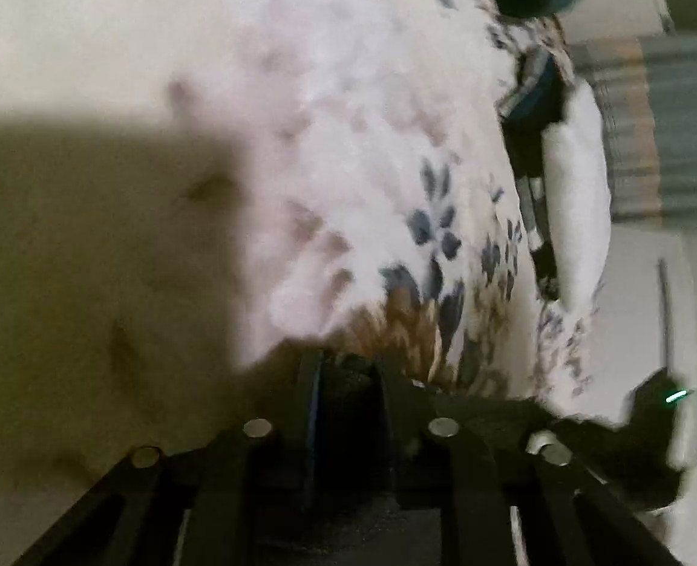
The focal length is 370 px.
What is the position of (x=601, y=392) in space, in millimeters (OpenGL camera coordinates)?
(809, -364, -947)

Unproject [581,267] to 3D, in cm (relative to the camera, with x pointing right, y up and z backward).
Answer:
(29.7, 1.6, -40.3)

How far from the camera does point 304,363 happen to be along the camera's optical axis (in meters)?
0.11

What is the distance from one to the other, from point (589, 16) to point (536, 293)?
1.28 m

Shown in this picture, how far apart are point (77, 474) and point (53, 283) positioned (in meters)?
0.05

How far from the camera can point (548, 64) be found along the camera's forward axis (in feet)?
1.19

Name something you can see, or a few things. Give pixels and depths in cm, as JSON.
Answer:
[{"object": "white floral bedspread", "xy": [198, 49], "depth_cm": 9.1}]

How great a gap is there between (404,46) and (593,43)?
139.0cm

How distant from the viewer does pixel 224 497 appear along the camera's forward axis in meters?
0.06

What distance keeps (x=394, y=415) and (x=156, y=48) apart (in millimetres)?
121

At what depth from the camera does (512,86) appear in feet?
1.16

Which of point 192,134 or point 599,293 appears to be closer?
point 192,134

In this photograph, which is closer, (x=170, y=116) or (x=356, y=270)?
(x=170, y=116)

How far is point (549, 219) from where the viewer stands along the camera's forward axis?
0.38 meters

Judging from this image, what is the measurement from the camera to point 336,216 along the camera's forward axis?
144 mm

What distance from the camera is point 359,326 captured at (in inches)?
6.17

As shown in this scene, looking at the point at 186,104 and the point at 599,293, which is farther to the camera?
the point at 599,293

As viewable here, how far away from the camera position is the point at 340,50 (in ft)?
0.46
